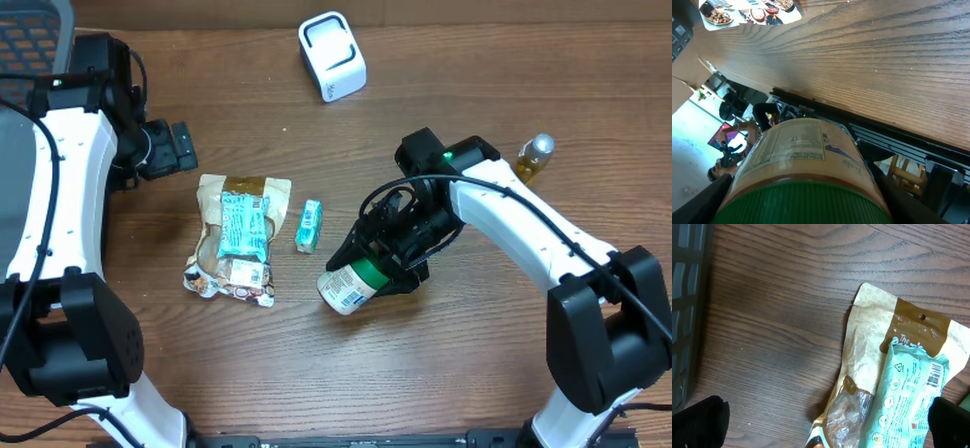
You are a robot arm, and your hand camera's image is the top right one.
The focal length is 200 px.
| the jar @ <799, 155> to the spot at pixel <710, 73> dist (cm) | 86.3 |
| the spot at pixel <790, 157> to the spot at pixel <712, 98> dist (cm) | 457.2 |
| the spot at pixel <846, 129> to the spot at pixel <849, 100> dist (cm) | 6.6 |
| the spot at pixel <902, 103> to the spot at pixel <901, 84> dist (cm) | 3.5 |
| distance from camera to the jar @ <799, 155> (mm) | 75 |
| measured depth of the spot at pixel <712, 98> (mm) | 4048 |
